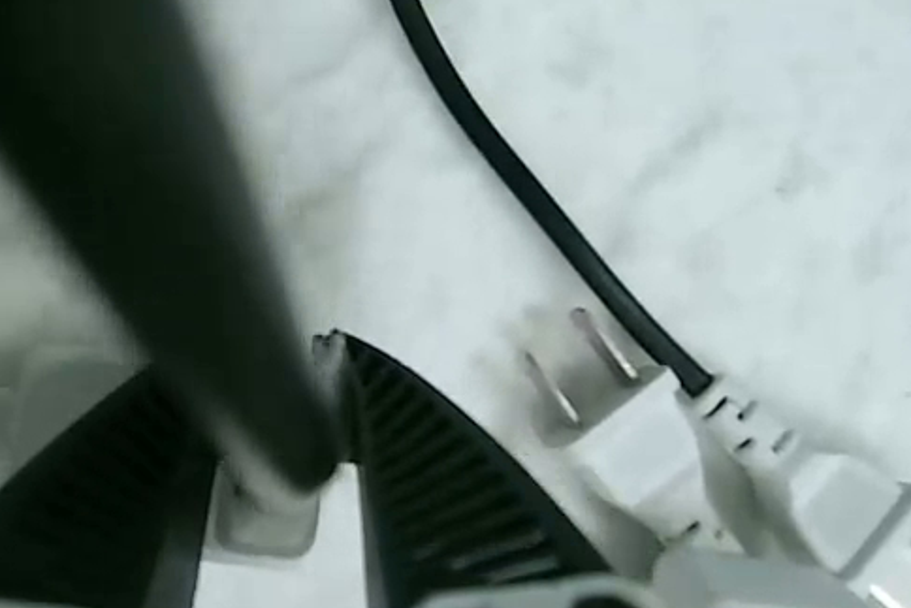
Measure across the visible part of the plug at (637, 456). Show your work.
True size ≈ 4.1 cm
Edges: (576, 309), (673, 544)
Apparent size = √((673 - 576)² + (544 - 309)²) = 254 px
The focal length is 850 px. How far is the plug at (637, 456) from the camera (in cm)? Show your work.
Distance from the camera = focal length × true size / apparent size = 850 × 4.1 / 254 = 13.7 cm
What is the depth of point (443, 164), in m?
0.153
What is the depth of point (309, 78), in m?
0.153
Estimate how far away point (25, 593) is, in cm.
8.2
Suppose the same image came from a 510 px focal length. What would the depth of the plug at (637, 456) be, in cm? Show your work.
Distance from the camera = focal length × true size / apparent size = 510 × 4.1 / 254 = 8.2 cm
